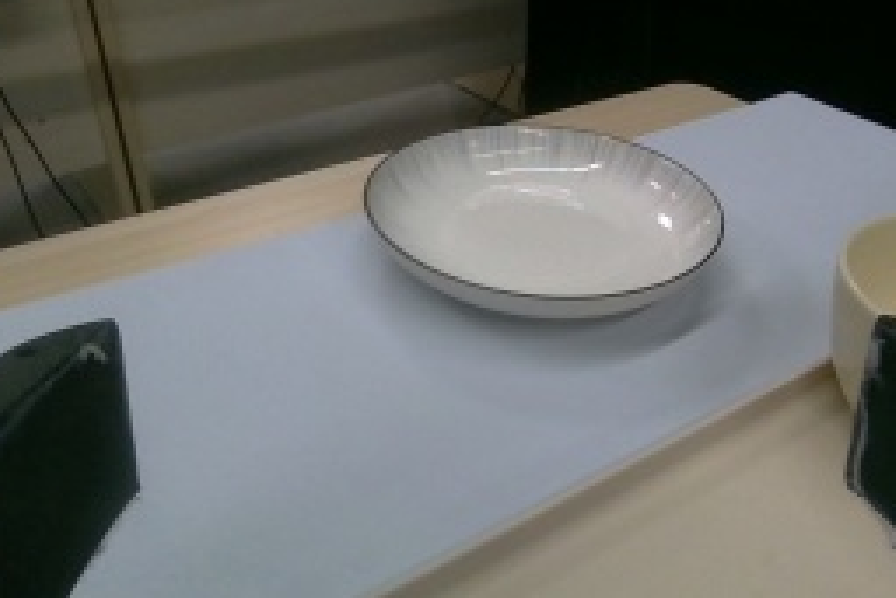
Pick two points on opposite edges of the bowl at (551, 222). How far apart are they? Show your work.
Real size: about 17.3 cm
Edge pixels: (372, 222), (722, 222)
Size in the image = 722 - 372 = 350 px
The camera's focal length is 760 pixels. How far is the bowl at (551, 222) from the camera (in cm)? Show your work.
Distance from the camera = focal length * real size / size in the image = 760 * 17.3 / 350 = 37.6 cm
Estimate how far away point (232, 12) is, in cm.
142.2
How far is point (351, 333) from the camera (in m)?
0.35
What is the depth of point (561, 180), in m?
0.44
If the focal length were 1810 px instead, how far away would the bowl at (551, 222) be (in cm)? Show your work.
Distance from the camera = focal length * real size / size in the image = 1810 * 17.3 / 350 = 89.5 cm
